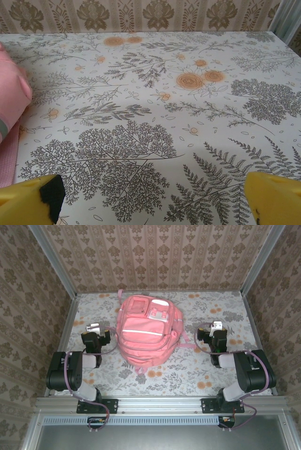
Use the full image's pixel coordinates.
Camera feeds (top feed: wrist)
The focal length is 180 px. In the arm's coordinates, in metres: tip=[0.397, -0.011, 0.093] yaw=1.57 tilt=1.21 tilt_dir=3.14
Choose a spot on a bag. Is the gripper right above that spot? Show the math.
Bag: at (12, 93)
Going straight down, the gripper lands at: (153, 222)
Error right in the image: about -0.145 m
Error up in the image: about 0.109 m
Image right, in the arm's axes = (cos(yaw), sin(yaw)) = (cos(1.57), sin(1.57)) = (0.001, 1.000)
Image up, in the arm's axes = (-sin(yaw), cos(yaw)) = (-1.000, 0.001)
Move = error right * image right + error up * image up = -0.145 * (0.001, 1.000) + 0.109 * (-1.000, 0.001) = (-0.109, -0.145) m
Target = tip + move = (0.397, -0.011) + (-0.109, -0.145) = (0.288, -0.156) m
Length of the move = sqrt((-0.109)^2 + (-0.145)^2) = 0.181 m
Lined up (within 0.02 m)? 0.181 >= 0.02, so no
